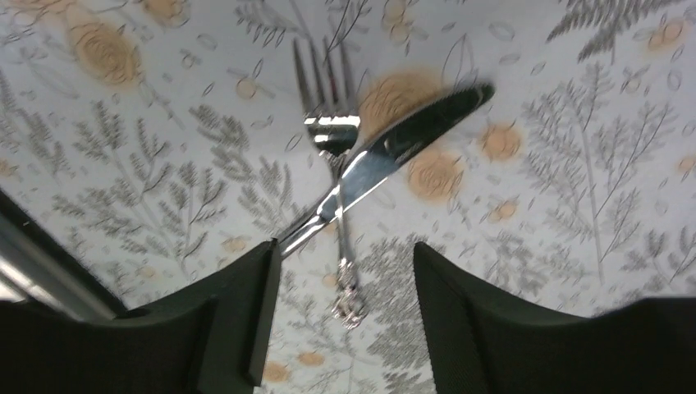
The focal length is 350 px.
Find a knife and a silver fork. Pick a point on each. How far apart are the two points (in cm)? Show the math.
Knife: pixel (414, 131), depth ≈ 18.1 cm
Silver fork: pixel (329, 106), depth ≈ 17.3 cm
Gap in the image plane ≈ 4.4 cm
Depth gap = 18.1 − 17.3 = 0.8 cm
Distance = √(gap in the image plane² + depth gap²) = √(4.4² + 0.8²) = 4.5 cm
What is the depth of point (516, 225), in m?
0.213
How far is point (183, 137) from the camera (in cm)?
18.2
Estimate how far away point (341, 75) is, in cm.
16.6
